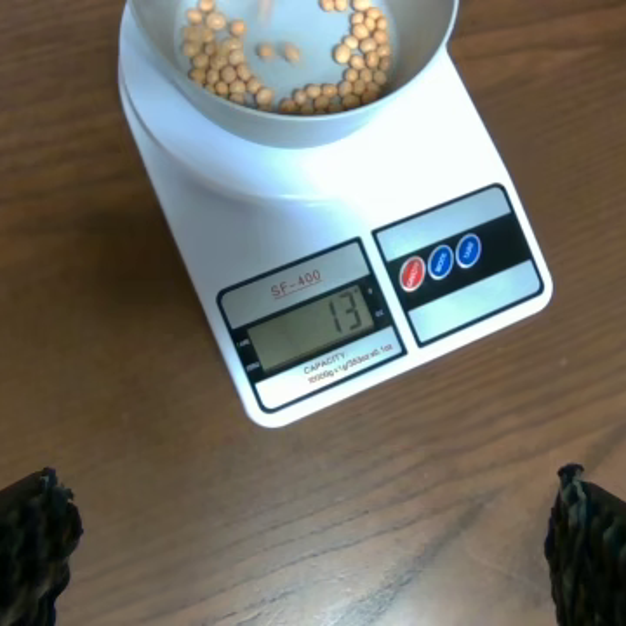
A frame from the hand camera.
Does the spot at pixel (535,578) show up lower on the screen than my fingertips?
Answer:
yes
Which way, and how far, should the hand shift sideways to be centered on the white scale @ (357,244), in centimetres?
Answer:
1.8 centimetres to the right
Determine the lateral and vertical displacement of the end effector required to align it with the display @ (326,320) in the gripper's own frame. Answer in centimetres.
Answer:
0.4 centimetres to the right / 3.7 centimetres down
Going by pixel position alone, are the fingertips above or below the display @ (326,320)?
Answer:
below
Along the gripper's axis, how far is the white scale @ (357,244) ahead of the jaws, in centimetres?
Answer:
around 16.4 centimetres
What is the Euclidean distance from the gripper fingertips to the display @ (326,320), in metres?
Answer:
around 0.150 metres
